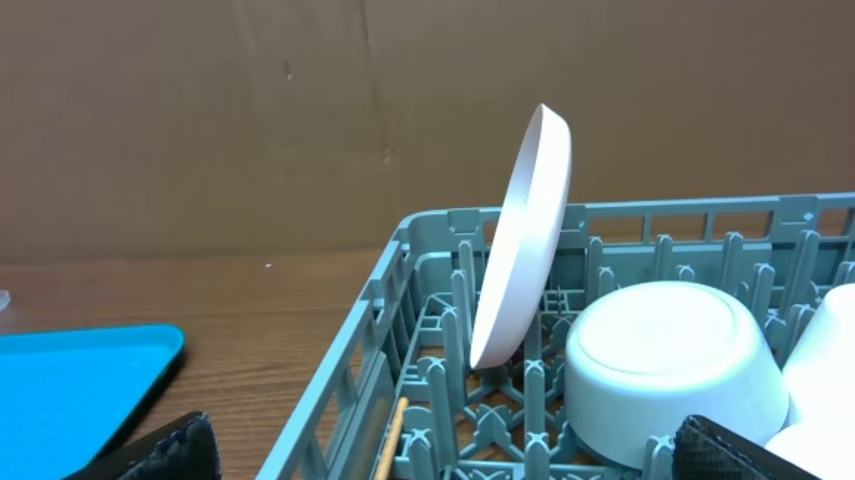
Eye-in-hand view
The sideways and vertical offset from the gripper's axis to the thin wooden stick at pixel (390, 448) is 3.4 centimeters left and 16.1 centimeters down.
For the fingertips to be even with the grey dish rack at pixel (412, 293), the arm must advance 31.5 centimeters.
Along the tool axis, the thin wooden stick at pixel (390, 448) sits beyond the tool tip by 15.5 centimeters.
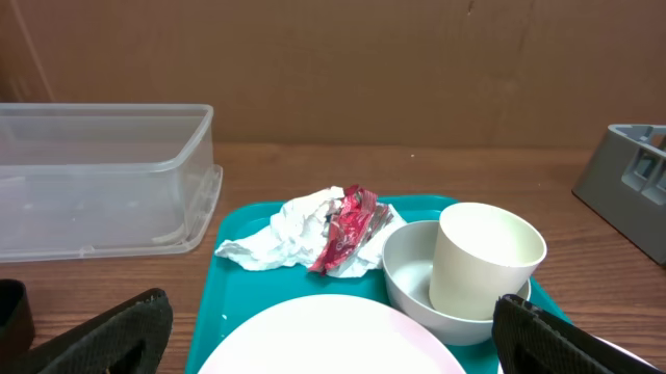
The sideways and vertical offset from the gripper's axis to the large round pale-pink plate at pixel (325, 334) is 0.7 centimeters left and 14.9 centimeters down.
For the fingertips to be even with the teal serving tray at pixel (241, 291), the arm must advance 16.6 centimeters.
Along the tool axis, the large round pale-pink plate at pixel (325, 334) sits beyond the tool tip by 11.8 centimeters.
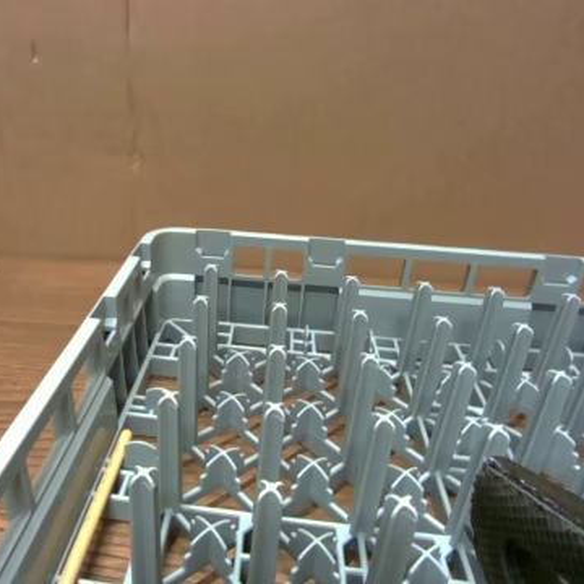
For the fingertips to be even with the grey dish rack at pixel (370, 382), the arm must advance 18.9 centimeters.
